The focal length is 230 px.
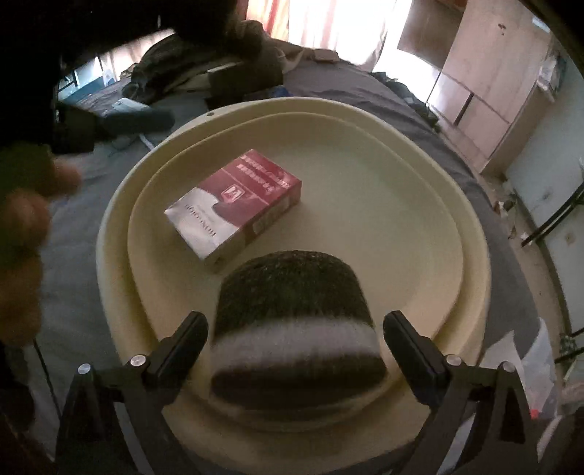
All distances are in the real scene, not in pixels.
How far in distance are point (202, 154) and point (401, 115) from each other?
0.35 meters

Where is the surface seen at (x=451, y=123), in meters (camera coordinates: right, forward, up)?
(1.257, 1.290, 0.999)

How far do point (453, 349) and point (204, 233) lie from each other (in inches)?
7.01

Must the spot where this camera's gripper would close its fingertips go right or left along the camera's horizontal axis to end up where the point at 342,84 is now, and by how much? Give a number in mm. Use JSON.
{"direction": "right", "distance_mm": 97}

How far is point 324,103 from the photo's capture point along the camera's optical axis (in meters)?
0.22

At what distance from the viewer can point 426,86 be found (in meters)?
1.36

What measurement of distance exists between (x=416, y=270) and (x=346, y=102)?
1.009ft

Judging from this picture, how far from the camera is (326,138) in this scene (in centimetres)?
23.1

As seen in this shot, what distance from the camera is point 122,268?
0.13 m

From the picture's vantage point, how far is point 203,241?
0.476 ft

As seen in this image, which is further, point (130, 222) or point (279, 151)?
point (279, 151)

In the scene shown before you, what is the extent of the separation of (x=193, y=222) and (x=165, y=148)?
9.1 cm

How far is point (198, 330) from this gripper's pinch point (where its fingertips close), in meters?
0.06

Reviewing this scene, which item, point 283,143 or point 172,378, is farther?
point 283,143

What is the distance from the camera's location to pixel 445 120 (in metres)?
1.34

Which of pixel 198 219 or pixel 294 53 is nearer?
pixel 198 219

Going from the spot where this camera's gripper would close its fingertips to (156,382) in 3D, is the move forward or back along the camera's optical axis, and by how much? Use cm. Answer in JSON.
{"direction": "back", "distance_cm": 7.1}

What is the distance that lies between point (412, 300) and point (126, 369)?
18.1 centimetres

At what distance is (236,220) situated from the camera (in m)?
0.15

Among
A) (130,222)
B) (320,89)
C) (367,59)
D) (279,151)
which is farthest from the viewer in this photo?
(367,59)

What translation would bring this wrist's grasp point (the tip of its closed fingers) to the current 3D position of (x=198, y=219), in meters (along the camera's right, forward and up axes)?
(-0.069, 0.023, 0.058)

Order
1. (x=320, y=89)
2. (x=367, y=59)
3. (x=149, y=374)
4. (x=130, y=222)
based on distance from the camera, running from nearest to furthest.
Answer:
(x=149, y=374) → (x=130, y=222) → (x=320, y=89) → (x=367, y=59)

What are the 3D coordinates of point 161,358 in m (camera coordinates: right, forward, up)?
(-0.049, 0.068, -0.041)

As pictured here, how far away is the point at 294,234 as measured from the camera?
0.598 feet

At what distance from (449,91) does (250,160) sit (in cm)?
200.9

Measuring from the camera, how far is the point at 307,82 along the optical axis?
1.136 ft

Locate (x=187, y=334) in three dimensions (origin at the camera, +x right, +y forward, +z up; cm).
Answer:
(-4.5, 8.6, -3.7)
